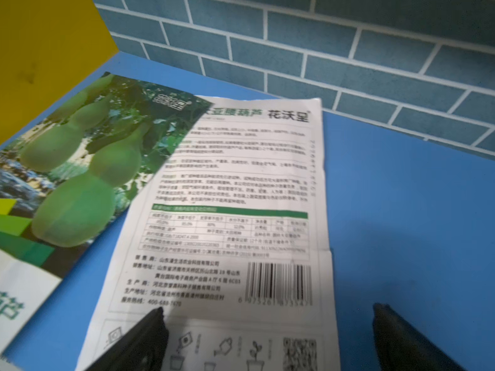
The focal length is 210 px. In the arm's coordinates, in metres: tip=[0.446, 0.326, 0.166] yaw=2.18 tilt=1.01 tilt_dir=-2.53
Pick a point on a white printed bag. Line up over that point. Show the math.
White printed bag: at (237, 202)
Going straight down, the gripper lands at: (265, 315)
Error right in the picture ≈ -0.017 m
Error up in the picture ≈ 0.056 m
Picture right, in the arm's axes = (cos(yaw), sin(yaw)) = (cos(2.18), sin(2.18)) = (-0.572, 0.820)
Picture up, in the arm's axes = (-sin(yaw), cos(yaw)) = (-0.820, -0.572)
Move = error right * picture right + error up * picture up = -0.017 * (-0.572, 0.820) + 0.056 * (-0.820, -0.572) = (-0.036, -0.046) m
Goal = tip + move = (0.446, 0.326) + (-0.036, -0.046) = (0.410, 0.280) m
Length of the move = sqrt((-0.036)^2 + (-0.046)^2) = 0.058 m
Already lined up (within 0.02 m)? 0.058 >= 0.02, so no
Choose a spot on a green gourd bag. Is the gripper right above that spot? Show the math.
Green gourd bag: at (68, 181)
Going straight down, the gripper lands at: (265, 315)
Error right in the picture ≈ -0.122 m
Error up in the picture ≈ 0.067 m
Picture right, in the arm's axes = (cos(yaw), sin(yaw)) = (cos(2.18), sin(2.18)) = (-0.572, 0.820)
Picture up, in the arm's axes = (-sin(yaw), cos(yaw)) = (-0.820, -0.572)
Move = error right * picture right + error up * picture up = -0.122 * (-0.572, 0.820) + 0.067 * (-0.820, -0.572) = (0.015, -0.138) m
Goal = tip + move = (0.446, 0.326) + (0.015, -0.138) = (0.461, 0.188) m
Length of the move = sqrt(0.015^2 + (-0.138)^2) = 0.139 m
Lined up (within 0.02 m)? 0.139 >= 0.02, so no
